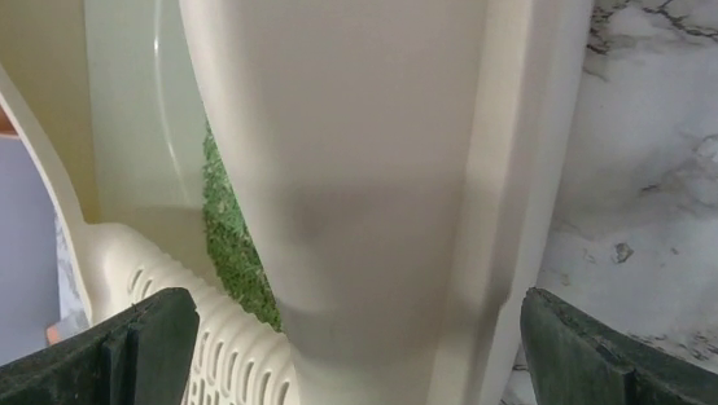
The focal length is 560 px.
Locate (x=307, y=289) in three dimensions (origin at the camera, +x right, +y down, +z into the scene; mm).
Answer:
(-12, 21, 133)

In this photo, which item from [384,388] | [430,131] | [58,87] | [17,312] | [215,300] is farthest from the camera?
[17,312]

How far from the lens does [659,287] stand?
18.9 cm

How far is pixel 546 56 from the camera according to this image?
0.403 feet

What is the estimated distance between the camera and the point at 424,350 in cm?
15.0

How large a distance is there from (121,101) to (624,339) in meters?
0.312

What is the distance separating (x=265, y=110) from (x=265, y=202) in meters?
0.021

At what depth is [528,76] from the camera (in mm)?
122

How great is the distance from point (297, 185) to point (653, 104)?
0.131 metres

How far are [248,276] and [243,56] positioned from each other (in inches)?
10.48

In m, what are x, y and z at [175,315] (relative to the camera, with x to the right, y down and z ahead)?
(-0.044, 0.027, 0.134)

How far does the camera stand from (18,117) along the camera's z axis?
29.0cm

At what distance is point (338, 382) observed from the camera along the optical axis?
14.8cm

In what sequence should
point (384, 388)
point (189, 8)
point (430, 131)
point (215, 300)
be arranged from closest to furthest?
point (189, 8), point (430, 131), point (384, 388), point (215, 300)

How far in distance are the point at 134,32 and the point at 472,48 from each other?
27.0 centimetres

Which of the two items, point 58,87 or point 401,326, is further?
point 58,87

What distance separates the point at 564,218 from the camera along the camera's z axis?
212 mm

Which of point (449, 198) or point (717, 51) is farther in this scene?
point (717, 51)

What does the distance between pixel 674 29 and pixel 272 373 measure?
186 mm

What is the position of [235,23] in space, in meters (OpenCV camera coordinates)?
(-0.022, -0.032, 0.104)

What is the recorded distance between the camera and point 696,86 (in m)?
0.174

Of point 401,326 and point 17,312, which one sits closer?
point 401,326

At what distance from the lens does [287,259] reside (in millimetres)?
129
